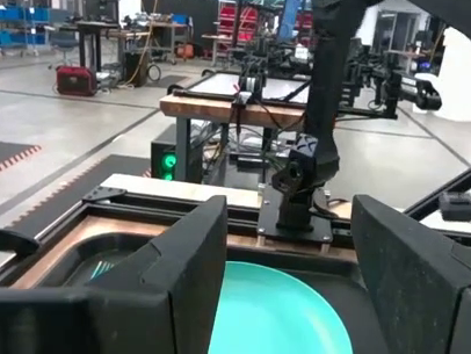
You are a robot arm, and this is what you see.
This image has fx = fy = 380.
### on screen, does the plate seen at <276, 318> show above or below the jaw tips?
Below

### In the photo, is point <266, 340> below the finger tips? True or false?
True

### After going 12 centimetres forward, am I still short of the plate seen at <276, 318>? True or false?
True

